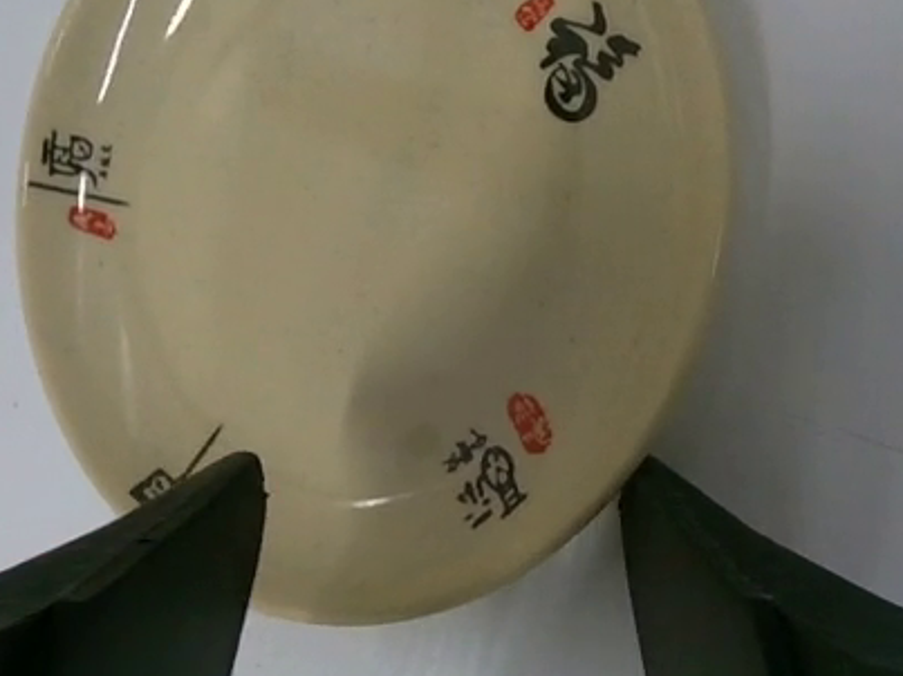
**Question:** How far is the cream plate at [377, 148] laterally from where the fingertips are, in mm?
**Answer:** 12 mm to the left.

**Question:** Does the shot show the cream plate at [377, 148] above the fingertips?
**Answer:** Yes.

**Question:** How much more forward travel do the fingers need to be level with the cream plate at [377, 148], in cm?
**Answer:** 5.0 cm.

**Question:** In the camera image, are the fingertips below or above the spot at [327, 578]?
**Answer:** Above.

